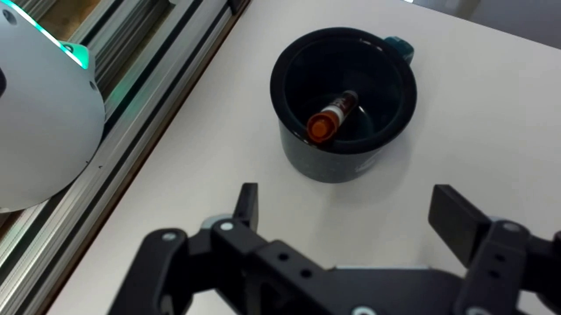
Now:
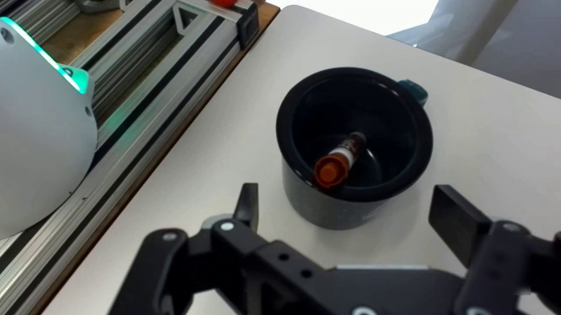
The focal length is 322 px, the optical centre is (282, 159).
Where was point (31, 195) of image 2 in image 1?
[53, 166]
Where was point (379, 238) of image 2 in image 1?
[372, 187]
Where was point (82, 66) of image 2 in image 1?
[81, 42]
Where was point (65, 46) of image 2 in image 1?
[60, 22]
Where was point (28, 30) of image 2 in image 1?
[23, 8]
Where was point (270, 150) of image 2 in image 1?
[268, 113]
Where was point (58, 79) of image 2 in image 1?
[61, 56]
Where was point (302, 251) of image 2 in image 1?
[302, 203]
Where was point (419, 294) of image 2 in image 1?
on the gripper
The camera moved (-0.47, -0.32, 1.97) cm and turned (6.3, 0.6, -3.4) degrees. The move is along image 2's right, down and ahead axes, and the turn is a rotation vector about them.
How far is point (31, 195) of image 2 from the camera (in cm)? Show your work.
Same point in image 1: (53, 166)
Lens distortion: small
Corrected for the turn = (53, 166) rotated by (-6.3, -0.6, 3.4) degrees = (45, 188)
Shift in x = 45 - 31 = 14 px
Pixels from centre = 45 - 282 = -237 px
Depth = (focal length * move right - pixels from centre * move ahead) / shift = (322 * (-0.47) - (-237) * 1.97) / 14 = (-151.34 - (-466.89)) / 14 = 315.55 / 14 = 22.5 cm
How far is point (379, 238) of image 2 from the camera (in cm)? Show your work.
Same point in image 1: (372, 187)
Lens distortion: small
Corrected for the turn = (372, 187) rotated by (-6.3, -0.6, 3.4) degrees = (367, 228)
Shift in x = 367 - 379 = -12 px
Pixels from centre = 367 - 282 = 85 px
Depth = (focal length * move right - pixels from centre * move ahead) / shift = (322 * (-0.47) - 85 * 1.97) / (-12) = (-151.34 - 167.45) / (-12) = -318.79 / (-12) = 26.6 cm
